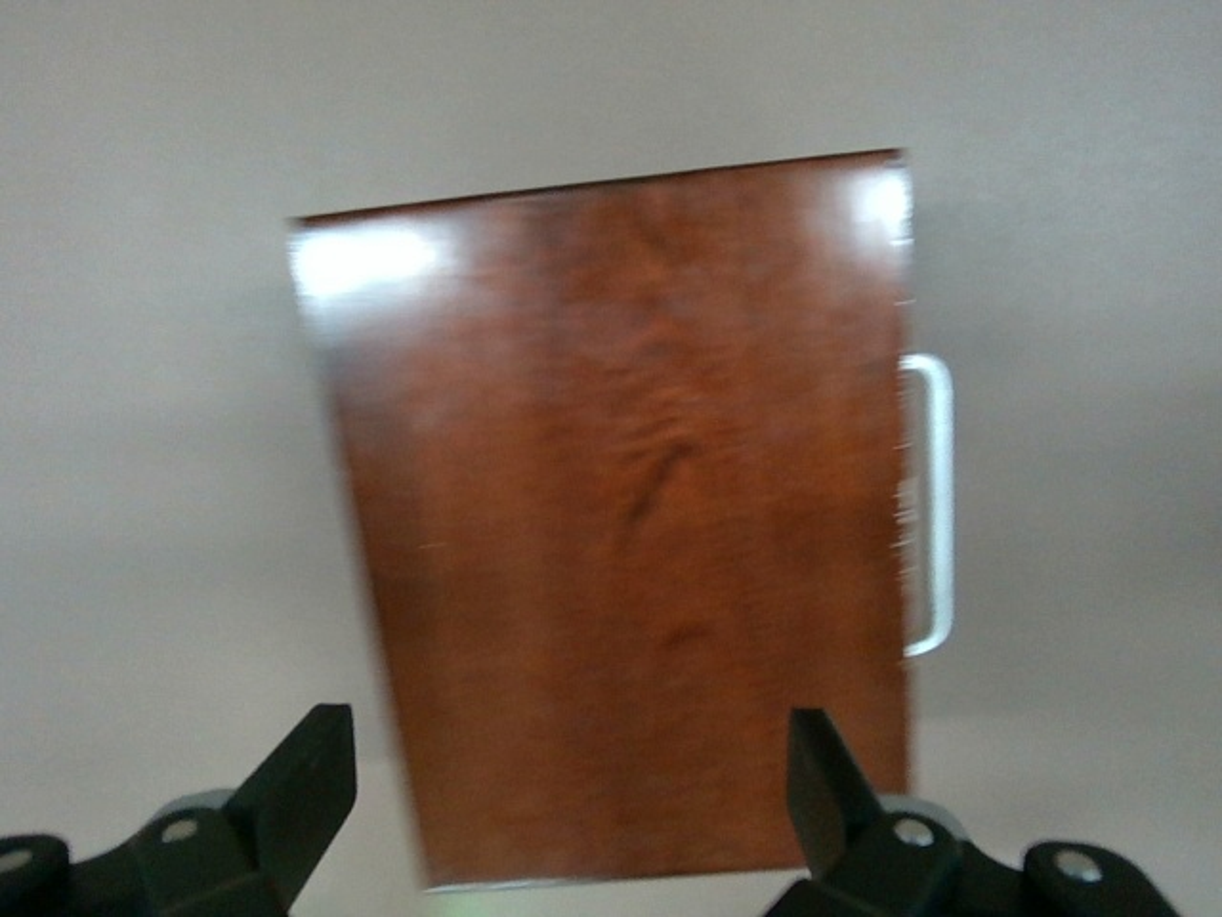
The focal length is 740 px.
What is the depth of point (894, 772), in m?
0.365
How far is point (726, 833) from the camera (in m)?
0.378
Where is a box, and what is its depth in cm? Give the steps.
Location: (631, 516)
Endpoints: (595, 184), (674, 873)
Size in pixels = sqrt((674 - 595)^2 + (873 - 184)^2) = 694 px
Actual size: about 34.1 cm
Distance = focal length * actual size / size in pixels = 740 * 34.1 / 694 = 36.4 cm
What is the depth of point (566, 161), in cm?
50.4
